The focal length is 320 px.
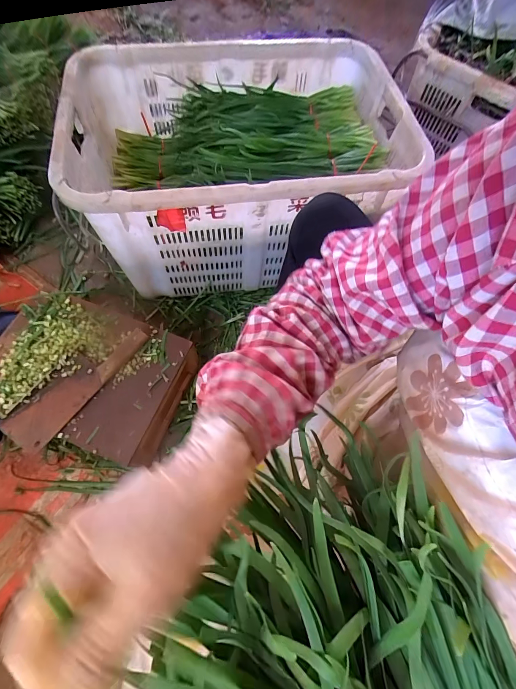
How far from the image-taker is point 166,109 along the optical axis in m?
0.735

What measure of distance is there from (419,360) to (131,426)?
51.6 cm

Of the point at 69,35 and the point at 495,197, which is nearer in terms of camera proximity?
the point at 495,197

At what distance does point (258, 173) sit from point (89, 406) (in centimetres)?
57.9

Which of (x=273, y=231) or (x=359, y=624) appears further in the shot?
(x=273, y=231)

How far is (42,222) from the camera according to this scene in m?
0.888

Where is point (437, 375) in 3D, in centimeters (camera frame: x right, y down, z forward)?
(12.9, 2.2, 22.8)

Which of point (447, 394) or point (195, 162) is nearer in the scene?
point (447, 394)

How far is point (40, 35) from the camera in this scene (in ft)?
2.874

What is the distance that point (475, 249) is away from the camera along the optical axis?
0.170 m

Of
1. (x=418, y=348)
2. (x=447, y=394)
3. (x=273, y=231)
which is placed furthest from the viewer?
(x=273, y=231)

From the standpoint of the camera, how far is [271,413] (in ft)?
0.688

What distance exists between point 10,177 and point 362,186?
0.855 metres

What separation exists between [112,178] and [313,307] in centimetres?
69.6

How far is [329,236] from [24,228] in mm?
934

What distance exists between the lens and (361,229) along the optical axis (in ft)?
0.961

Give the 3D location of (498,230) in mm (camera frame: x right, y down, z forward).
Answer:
(125, -59, 165)

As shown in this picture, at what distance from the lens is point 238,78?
702 mm

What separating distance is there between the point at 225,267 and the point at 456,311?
59.5cm

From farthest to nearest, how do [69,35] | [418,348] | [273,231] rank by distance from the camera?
[69,35], [273,231], [418,348]

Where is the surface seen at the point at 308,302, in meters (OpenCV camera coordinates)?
(0.043, -0.036, 0.268)

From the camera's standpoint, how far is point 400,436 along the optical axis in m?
0.311

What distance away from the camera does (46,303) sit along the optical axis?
674 mm
